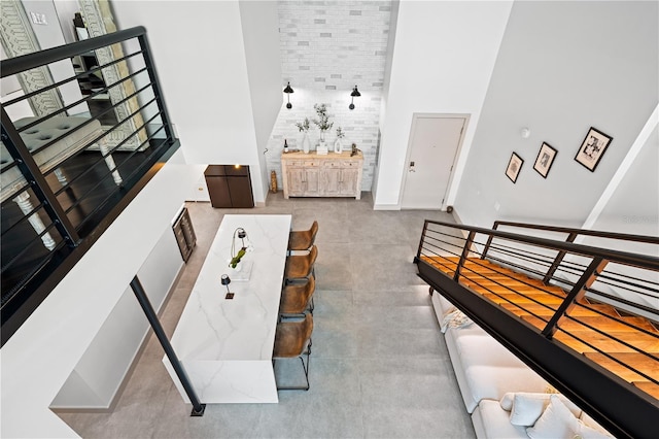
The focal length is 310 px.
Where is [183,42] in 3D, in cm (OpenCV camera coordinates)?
(-117, -142, 249)

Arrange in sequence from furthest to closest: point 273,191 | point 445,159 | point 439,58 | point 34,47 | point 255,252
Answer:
point 273,191, point 445,159, point 439,58, point 255,252, point 34,47

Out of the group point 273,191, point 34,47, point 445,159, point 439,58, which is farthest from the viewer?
point 273,191

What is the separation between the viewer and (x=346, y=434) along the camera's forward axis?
3256mm

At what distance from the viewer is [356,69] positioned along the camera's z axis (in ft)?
18.9

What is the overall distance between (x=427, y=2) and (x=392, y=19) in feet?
2.21

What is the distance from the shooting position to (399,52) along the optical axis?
4879mm

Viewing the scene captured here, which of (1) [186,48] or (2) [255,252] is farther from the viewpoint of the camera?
(2) [255,252]

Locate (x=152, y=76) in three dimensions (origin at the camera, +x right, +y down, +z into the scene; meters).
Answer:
(-1.45, -1.17, 2.55)

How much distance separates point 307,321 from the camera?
351cm

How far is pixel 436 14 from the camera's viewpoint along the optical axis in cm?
461

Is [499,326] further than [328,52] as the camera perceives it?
No

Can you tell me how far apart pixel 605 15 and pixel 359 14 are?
348 cm

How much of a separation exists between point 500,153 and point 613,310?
2.66 metres

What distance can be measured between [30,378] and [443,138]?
6000mm

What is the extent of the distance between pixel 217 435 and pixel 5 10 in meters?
4.01

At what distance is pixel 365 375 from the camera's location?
12.3ft

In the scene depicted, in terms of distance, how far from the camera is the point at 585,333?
2.38 metres

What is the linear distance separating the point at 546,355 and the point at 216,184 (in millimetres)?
5825

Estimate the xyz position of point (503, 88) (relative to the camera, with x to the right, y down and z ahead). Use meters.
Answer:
(2.66, -2.01, 4.76)

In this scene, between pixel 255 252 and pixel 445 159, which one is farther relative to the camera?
pixel 445 159

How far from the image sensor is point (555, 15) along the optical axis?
366 cm

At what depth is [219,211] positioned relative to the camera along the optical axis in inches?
255
